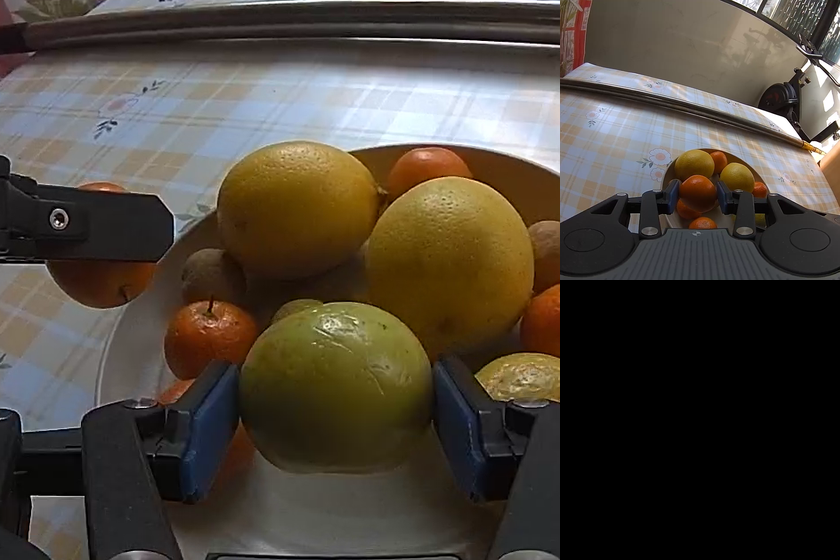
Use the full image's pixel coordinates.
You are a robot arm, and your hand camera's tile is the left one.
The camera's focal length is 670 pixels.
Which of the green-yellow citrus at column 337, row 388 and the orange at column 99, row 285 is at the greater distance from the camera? The orange, I'd say.
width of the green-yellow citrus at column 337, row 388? Maybe 37 mm.
